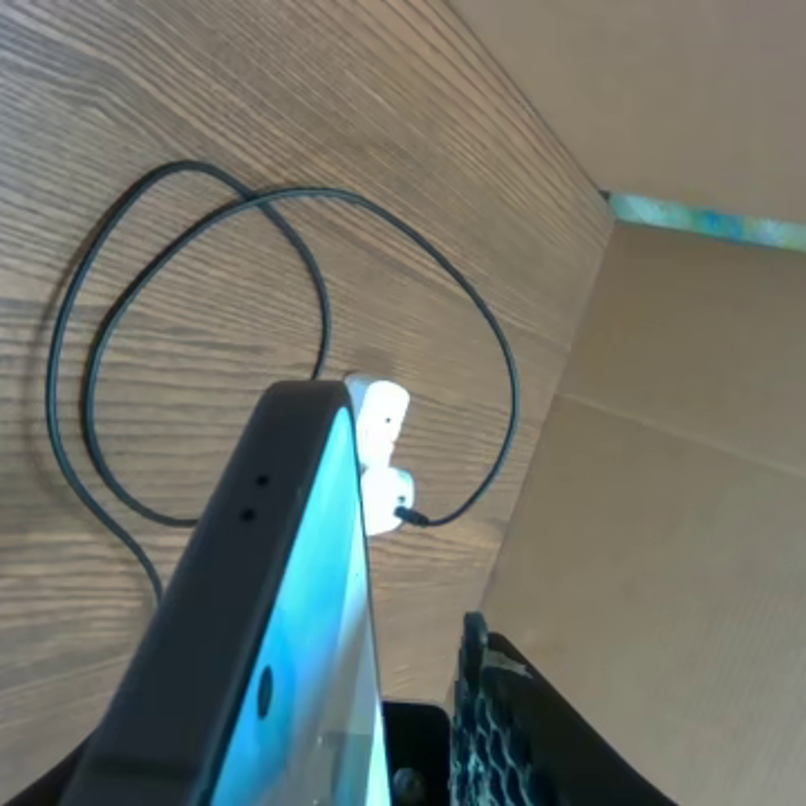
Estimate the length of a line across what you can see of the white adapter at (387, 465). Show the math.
True span: about 10.5 cm
Edges: (376, 380), (396, 526)
Span in the image = sqrt((396 - 376)^2 + (526 - 380)^2) = 147 px
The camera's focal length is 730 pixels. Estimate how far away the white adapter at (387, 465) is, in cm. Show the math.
Distance from the camera = focal length * true span / span in the image = 730 * 10.5 / 147 = 52.1 cm
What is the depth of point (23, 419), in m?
0.338
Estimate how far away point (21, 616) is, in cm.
37.1
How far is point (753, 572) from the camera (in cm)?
72.6
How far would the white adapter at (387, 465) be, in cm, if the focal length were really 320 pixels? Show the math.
Distance from the camera = focal length * true span / span in the image = 320 * 10.5 / 147 = 22.9 cm
